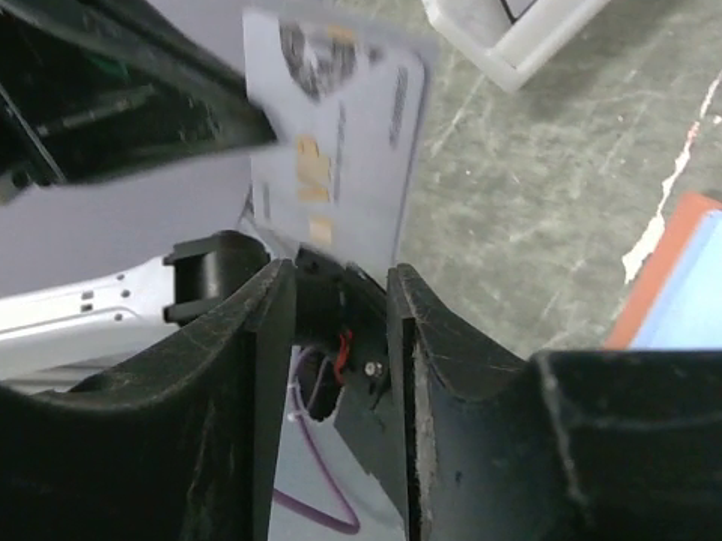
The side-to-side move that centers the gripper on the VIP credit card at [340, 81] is 0.3 cm left.
